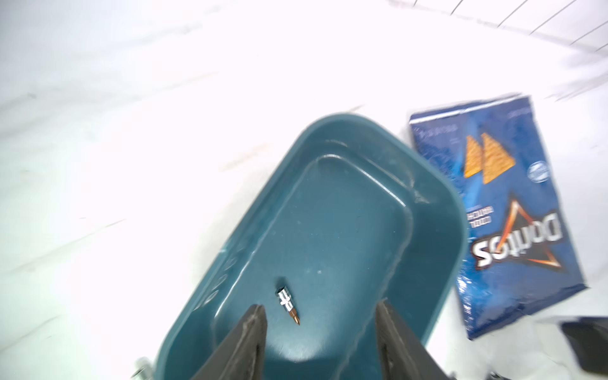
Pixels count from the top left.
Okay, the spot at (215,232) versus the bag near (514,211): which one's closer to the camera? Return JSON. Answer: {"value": "spot at (215,232)"}
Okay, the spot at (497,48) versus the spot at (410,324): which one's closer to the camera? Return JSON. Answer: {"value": "spot at (410,324)"}
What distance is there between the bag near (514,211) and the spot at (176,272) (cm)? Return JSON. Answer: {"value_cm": 35.7}
